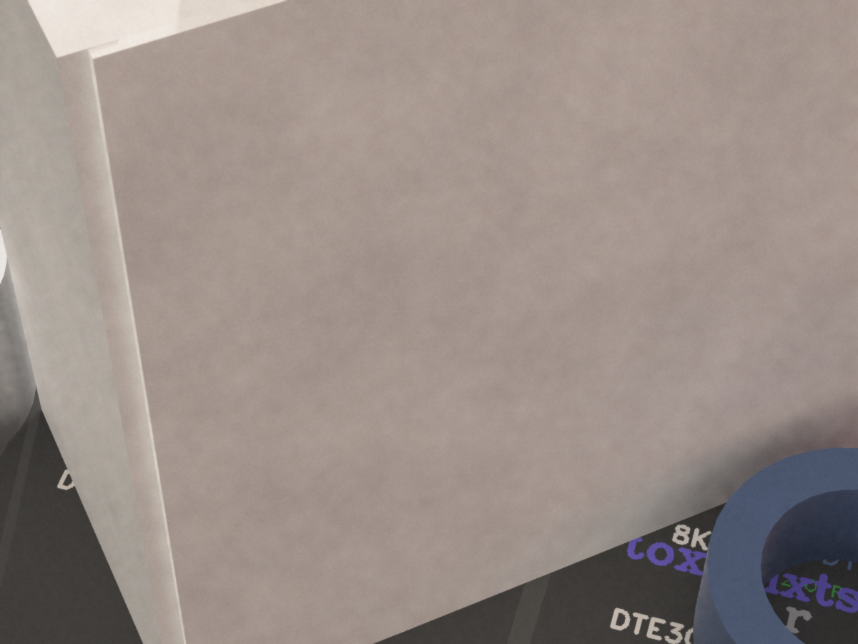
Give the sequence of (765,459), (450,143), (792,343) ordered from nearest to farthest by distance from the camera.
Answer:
(450,143)
(792,343)
(765,459)

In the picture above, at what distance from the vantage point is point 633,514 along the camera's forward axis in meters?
0.794

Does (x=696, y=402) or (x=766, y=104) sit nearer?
(x=766, y=104)

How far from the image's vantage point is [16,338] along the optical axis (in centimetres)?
81.4

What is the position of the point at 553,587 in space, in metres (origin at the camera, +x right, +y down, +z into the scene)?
(0.048, 0.103, 0.794)

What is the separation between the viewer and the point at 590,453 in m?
0.746

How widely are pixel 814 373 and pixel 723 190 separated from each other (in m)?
0.139

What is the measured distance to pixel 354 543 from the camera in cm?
72.0

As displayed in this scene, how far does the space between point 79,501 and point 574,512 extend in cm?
19.9

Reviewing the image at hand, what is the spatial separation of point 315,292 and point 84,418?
0.463 feet

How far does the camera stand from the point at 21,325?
0.823 metres

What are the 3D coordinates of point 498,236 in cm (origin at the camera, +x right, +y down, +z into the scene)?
(2.1, -2.6, 62.7)

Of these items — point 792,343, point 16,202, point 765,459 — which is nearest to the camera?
point 16,202

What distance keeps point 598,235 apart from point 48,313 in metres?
0.195

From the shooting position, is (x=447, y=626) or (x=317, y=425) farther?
(x=447, y=626)

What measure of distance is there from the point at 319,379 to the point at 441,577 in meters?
0.151

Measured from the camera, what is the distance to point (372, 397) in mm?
660

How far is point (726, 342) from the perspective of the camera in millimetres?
731

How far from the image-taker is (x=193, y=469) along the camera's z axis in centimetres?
64.6

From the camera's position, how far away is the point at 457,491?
725mm

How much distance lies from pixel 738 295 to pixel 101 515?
24.8 centimetres

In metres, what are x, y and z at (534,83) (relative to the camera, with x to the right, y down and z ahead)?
(0.030, -0.068, 0.582)

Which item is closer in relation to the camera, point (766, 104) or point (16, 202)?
point (766, 104)
